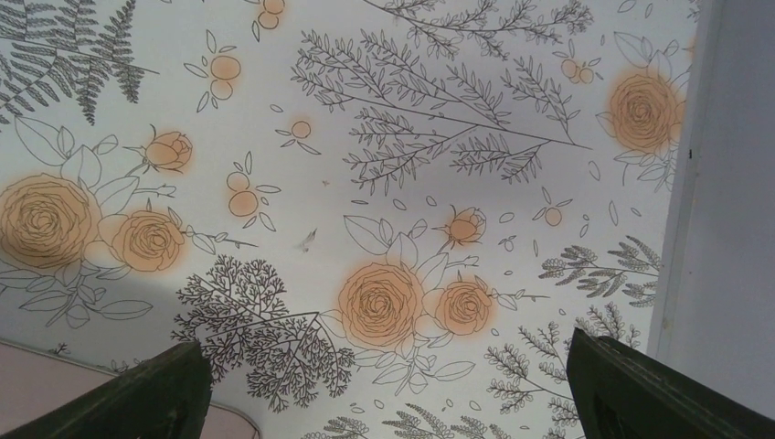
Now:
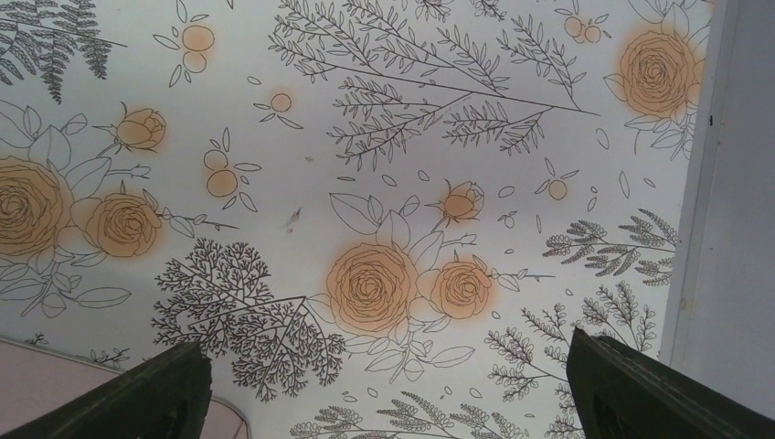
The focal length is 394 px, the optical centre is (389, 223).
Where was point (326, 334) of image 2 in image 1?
[337, 348]
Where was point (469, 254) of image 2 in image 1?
[471, 275]
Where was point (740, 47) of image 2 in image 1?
[716, 90]
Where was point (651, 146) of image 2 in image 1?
[637, 179]
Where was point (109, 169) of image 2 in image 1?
[136, 188]
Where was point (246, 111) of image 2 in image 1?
[268, 136]
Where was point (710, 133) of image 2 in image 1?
[689, 166]
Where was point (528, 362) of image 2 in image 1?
[524, 377]
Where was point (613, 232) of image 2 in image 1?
[603, 257]
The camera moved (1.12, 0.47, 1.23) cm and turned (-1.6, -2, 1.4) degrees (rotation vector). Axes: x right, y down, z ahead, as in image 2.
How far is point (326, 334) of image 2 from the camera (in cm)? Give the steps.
Match in image 1: (337, 348)
Lens distortion: small
With the camera's turn undone = (337, 348) rotated by (1.6, 2, -1.4) degrees = (354, 337)
Shift in x = 354 - 326 = 28 px
Pixels from centre = 354 - 389 = -35 px
Depth = (focal length * move right - pixels from centre * move ahead) / shift = (394 * 1.12 - (-35) * 1.23) / 28 = (441.28 - (-43.05)) / 28 = 484.33 / 28 = 17.3 cm
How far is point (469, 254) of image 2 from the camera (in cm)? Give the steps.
Match in image 1: (471, 275)
Lens distortion: small
With the camera's turn undone = (471, 275) rotated by (1.6, 2, -1.4) degrees = (486, 262)
Shift in x = 486 - 469 = 17 px
Pixels from centre = 486 - 389 = 97 px
Depth = (focal length * move right - pixels from centre * move ahead) / shift = (394 * 1.12 - 97 * 1.23) / 17 = (441.28 - 119.31) / 17 = 321.97 / 17 = 18.9 cm
